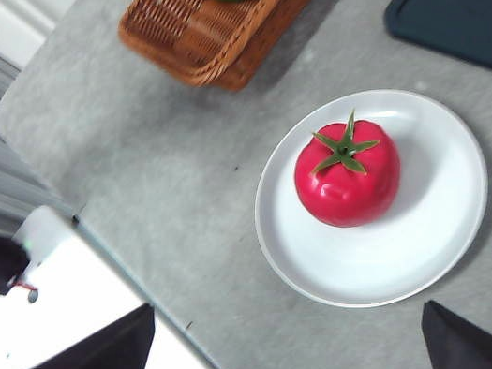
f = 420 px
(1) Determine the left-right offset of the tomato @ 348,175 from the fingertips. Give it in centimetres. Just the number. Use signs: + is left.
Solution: -4.1
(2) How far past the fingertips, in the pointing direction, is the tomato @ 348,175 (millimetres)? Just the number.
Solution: 178
